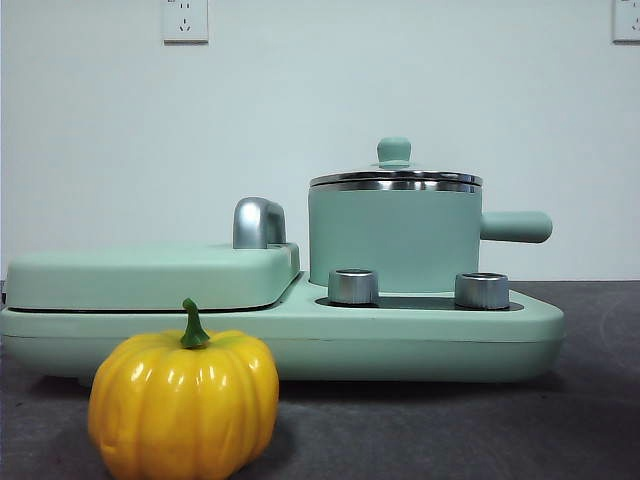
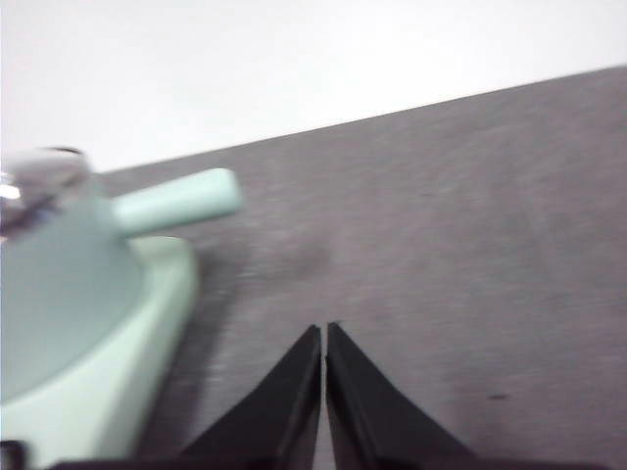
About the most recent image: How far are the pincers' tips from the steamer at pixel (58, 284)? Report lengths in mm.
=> About 189 millimetres.
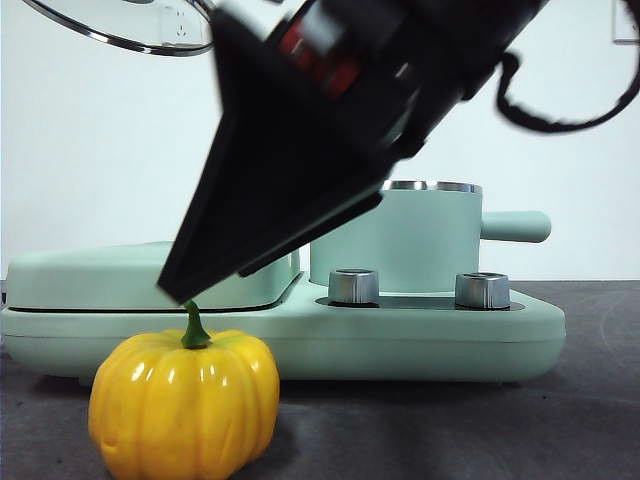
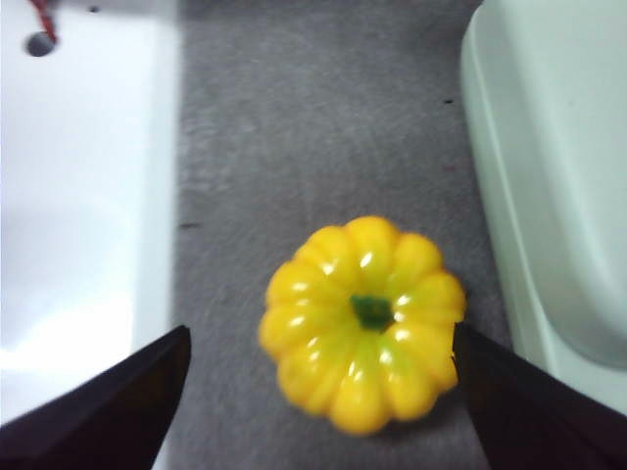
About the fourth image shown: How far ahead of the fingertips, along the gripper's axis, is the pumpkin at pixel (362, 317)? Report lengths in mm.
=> About 31 millimetres.
